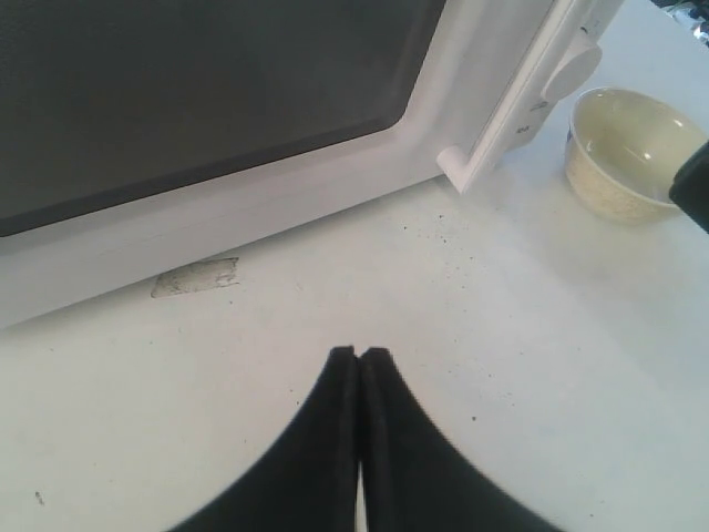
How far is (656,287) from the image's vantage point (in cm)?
42.2

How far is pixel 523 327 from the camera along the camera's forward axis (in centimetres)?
37.3

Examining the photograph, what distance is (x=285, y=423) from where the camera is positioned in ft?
0.987

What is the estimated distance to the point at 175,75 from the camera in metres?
0.231

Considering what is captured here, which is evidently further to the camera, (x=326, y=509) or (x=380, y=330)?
(x=380, y=330)

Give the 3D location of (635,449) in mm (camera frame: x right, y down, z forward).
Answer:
(171, 126, 334)

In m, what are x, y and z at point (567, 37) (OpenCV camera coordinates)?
(0.118, -0.113, 0.303)

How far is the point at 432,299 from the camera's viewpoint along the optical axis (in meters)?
0.372

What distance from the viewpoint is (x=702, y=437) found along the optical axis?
348mm

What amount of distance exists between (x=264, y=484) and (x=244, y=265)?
0.296m

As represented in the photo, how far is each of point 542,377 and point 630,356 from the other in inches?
2.90

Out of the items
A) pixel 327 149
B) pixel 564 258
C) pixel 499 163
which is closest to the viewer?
pixel 327 149

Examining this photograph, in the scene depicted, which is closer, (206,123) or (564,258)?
(206,123)

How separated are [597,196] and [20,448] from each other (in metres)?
0.412

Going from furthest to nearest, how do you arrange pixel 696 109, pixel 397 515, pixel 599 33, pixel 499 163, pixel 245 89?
pixel 696 109
pixel 499 163
pixel 599 33
pixel 245 89
pixel 397 515

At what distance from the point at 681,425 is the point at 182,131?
348mm

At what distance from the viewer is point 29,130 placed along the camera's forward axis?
0.211 metres

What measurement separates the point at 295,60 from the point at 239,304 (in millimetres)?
154

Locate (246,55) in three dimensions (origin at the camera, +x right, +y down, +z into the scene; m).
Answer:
(-0.047, -0.082, 0.244)

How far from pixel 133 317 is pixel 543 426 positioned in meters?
0.252

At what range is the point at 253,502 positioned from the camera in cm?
6.4

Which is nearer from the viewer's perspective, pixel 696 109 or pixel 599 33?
pixel 599 33

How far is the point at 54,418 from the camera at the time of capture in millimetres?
279
